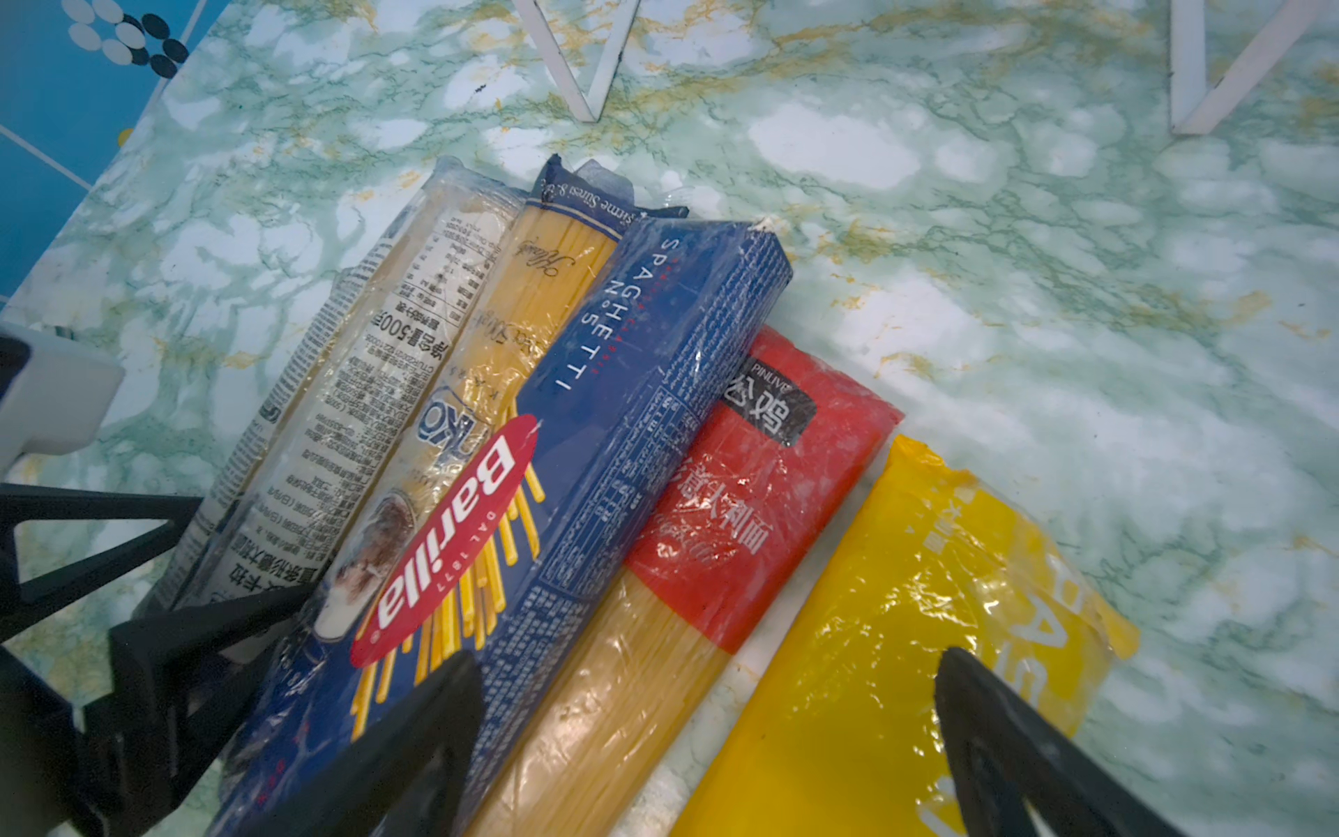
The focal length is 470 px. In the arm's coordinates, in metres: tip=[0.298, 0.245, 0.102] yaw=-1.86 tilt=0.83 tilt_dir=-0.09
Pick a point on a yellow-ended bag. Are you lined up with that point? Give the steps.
Yellow-ended bag: pixel (906, 616)
Going straight down, the gripper lands at: (745, 635)
Offset right in the picture ≈ 0.051 m
Offset up in the picture ≈ 0.007 m
Picture right, in the arm's axes = (cos(yaw), sin(yaw)) = (cos(-1.86), sin(-1.86)) = (-0.285, -0.958)
Picture up, in the arm's axes = (-sin(yaw), cos(yaw)) = (0.958, -0.285)
Move = offset right × picture right + offset up × picture up = 0.051 × (-0.285, -0.958) + 0.007 × (0.958, -0.285) = (-0.008, -0.051) m
Target = tip + move = (0.298, 0.245) + (-0.008, -0.051) = (0.290, 0.194) m
Length of the move = √((-0.008)² + (-0.051)²) = 0.052 m
Lined up (within 0.02 m)? 0.052 ≥ 0.02, so no
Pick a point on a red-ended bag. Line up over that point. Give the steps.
Red-ended bag: pixel (732, 506)
Going straight down, the gripper lands at: (745, 635)
Offset right in the picture ≈ -0.001 m
Offset up in the picture ≈ 0.039 m
Picture right, in the arm's axes = (cos(yaw), sin(yaw)) = (cos(-1.86), sin(-1.86)) = (-0.285, -0.958)
Picture up, in the arm's axes = (-sin(yaw), cos(yaw)) = (0.958, -0.285)
Move = offset right × picture right + offset up × picture up = -0.001 × (-0.285, -0.958) + 0.039 × (0.958, -0.285) = (0.038, -0.010) m
Target = tip + move = (0.298, 0.245) + (0.038, -0.010) = (0.336, 0.235) m
Length of the move = √(0.038² + (-0.010)²) = 0.039 m
Lined up to begin with (within 0.02 m)? 0.039 ≥ 0.02, so no
